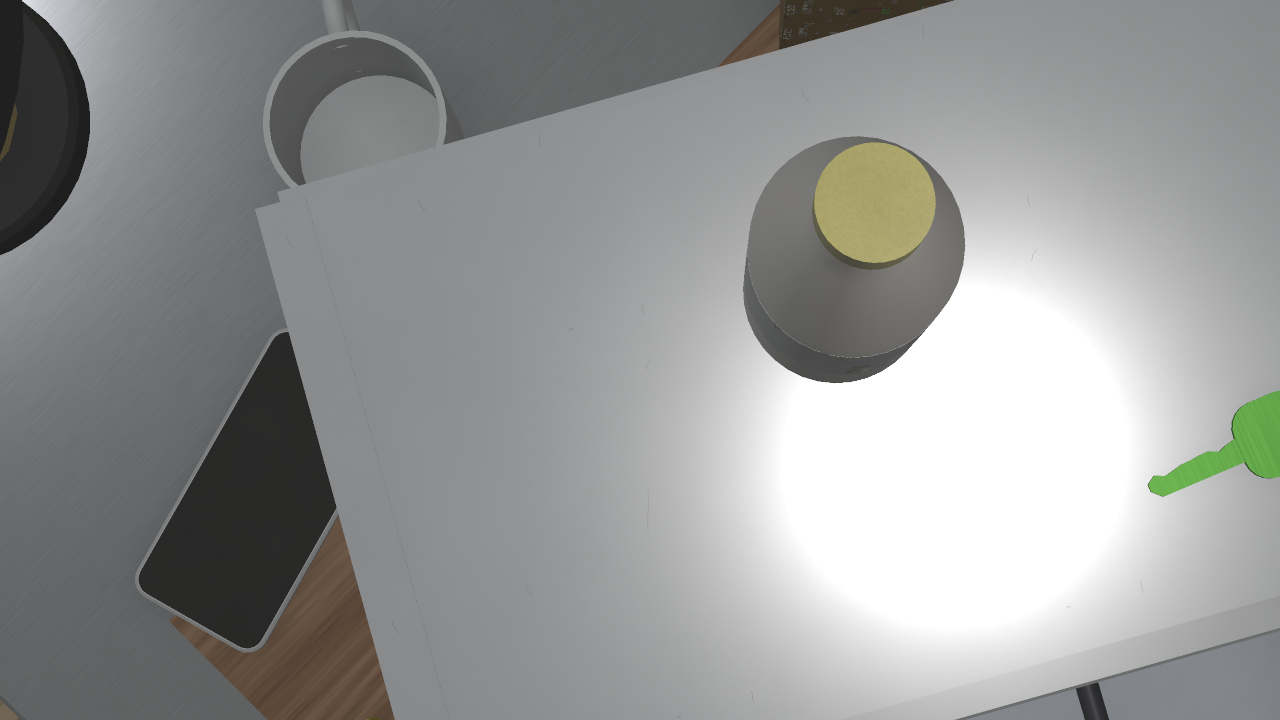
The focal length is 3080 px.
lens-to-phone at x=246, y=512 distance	145.5 centimetres
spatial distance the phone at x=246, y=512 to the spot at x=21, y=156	19.7 centimetres
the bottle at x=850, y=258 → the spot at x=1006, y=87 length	25.0 centimetres
